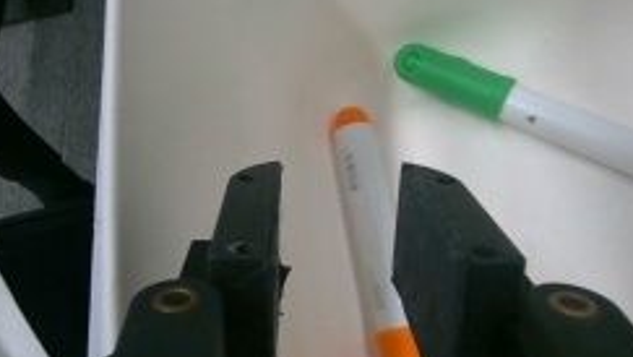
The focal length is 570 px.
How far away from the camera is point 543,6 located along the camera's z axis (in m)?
0.220

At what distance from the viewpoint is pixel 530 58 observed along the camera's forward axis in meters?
0.228

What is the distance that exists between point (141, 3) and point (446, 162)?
149 mm

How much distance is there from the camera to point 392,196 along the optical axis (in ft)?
0.706

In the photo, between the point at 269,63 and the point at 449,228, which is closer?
the point at 449,228

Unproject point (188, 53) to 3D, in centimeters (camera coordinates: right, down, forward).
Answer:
(-2.9, -2.9, 12.8)

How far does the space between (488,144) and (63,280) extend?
0.290 meters

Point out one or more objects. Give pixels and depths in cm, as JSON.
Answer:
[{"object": "orange marker", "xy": [379, 295], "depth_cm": 20.1}, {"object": "green marker", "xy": [576, 131], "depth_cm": 21.2}]

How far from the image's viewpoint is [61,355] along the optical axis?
34.9cm

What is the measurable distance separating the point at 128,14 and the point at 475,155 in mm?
158

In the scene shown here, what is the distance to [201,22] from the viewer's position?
0.447 ft

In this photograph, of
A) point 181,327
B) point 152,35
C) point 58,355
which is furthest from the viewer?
point 58,355

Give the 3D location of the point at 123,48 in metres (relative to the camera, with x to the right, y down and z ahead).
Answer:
(-0.035, -0.024, 0.101)

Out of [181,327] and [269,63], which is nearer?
[181,327]

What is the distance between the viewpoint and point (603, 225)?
0.686 feet

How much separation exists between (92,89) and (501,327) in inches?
45.45

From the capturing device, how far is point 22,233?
16.67 inches

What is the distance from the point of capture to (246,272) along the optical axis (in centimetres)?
7.2
